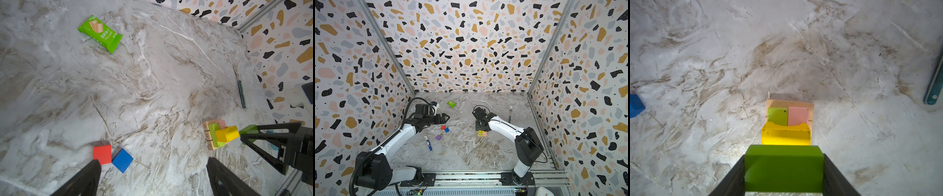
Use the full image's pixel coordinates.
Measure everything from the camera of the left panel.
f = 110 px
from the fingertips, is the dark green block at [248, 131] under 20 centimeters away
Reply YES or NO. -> NO.
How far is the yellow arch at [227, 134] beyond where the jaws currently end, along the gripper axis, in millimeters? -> 159 millimeters.
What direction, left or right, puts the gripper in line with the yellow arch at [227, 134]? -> Right.
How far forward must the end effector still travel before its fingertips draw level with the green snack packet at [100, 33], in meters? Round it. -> 0.24 meters.
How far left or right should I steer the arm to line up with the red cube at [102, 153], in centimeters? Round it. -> Left: 9 centimeters.
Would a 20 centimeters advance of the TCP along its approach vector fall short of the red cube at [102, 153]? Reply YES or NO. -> NO.
